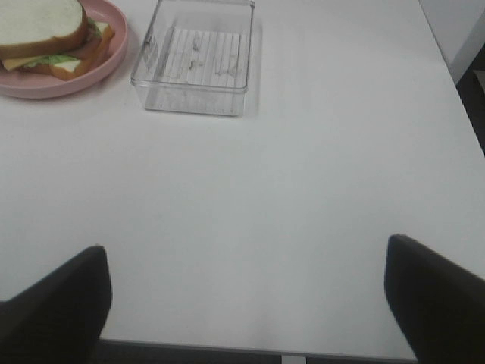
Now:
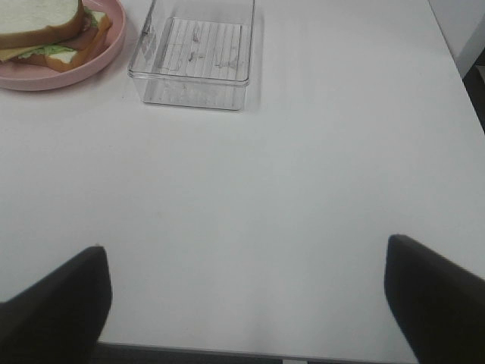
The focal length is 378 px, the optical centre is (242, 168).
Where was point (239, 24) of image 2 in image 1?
[238, 33]
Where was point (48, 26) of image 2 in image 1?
[53, 37]
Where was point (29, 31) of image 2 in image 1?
[34, 41]
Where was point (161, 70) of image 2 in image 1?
[162, 78]
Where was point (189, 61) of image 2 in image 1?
[190, 68]
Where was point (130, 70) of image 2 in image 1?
[132, 79]
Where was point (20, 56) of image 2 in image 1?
[25, 65]
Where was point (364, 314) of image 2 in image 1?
[361, 312]
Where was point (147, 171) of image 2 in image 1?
[148, 175]
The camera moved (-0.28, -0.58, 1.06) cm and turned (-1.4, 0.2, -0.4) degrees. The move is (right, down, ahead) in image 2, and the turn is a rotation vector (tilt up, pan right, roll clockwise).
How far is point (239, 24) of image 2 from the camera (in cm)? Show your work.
In image 1: (238, 33)
Lens distortion: small
With the camera's turn undone = (238, 33) rotated by (1.4, -0.2, 0.4) degrees = (238, 22)
Shift in y = 22 - 24 = -2 px, too small to triangulate
Estimated depth ≈ 54.7 cm
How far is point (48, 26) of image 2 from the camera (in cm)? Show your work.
In image 1: (53, 37)
Lens distortion: small
With the camera's turn undone = (53, 37) rotated by (1.4, -0.2, 0.4) degrees = (51, 25)
Shift in x = 51 - 48 = 3 px, too small to triangulate
Estimated depth ≈ 44.0 cm
